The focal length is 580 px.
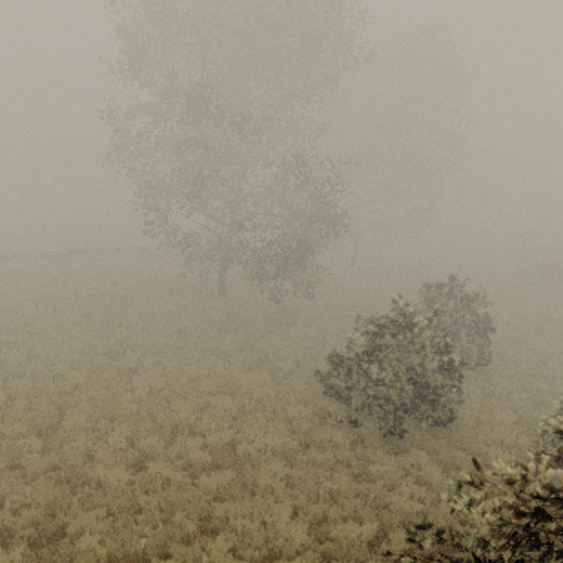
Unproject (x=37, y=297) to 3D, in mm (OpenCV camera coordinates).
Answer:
(-12696, 867, 28587)

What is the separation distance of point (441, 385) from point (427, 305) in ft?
24.0

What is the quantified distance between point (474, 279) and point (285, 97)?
24.6 m

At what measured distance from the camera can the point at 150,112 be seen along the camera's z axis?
28671 mm

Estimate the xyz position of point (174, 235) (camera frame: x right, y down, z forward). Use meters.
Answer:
(-5.20, -2.07, 27.41)

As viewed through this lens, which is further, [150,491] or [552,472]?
[150,491]

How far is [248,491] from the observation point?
11.6 m

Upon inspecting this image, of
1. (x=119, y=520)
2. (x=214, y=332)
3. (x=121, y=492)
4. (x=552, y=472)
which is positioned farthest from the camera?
(x=214, y=332)

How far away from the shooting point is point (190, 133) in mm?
23945

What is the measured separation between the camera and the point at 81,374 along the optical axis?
59.1 feet

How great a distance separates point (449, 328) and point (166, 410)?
1088 centimetres

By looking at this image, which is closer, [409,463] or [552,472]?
[552,472]

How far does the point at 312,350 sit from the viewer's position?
934 inches

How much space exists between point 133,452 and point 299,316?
56.9ft

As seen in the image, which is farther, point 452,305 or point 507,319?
point 507,319

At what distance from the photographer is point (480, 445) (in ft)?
51.1

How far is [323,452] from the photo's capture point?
1450cm

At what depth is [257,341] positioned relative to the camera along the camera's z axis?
77.9 ft

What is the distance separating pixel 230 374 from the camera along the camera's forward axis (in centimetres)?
1972

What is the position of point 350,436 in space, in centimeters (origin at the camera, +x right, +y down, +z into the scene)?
(169, 404, 1524)

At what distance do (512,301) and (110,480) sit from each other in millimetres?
32832

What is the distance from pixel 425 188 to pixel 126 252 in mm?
25632

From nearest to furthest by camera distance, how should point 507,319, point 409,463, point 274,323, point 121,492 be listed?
point 121,492 < point 409,463 < point 274,323 < point 507,319
